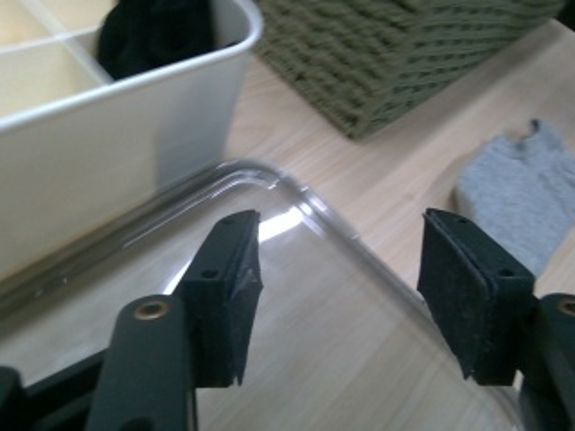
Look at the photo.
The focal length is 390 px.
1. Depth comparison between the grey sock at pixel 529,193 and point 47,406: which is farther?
The grey sock at pixel 529,193
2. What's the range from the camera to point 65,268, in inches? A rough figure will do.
6 in
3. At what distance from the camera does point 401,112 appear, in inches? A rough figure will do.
10 in
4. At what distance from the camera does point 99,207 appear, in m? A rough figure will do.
0.16 m
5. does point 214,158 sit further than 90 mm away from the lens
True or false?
True
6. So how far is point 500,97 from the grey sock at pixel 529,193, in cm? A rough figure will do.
11 cm
